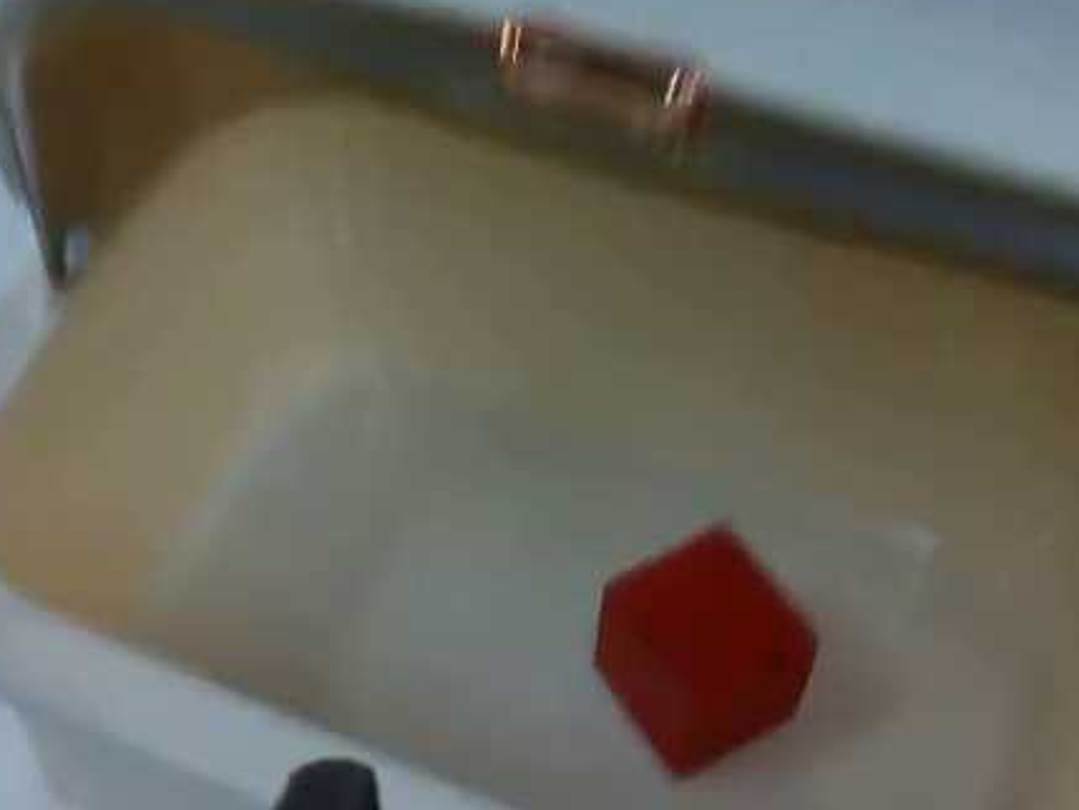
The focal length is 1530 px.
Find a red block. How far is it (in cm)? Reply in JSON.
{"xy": [705, 642], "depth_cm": 47.1}
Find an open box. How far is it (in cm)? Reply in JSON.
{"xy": [101, 665], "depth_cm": 38.3}
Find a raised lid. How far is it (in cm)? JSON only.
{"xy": [652, 134], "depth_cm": 31.7}
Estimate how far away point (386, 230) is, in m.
0.556
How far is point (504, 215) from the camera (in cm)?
52.9
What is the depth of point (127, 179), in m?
0.463
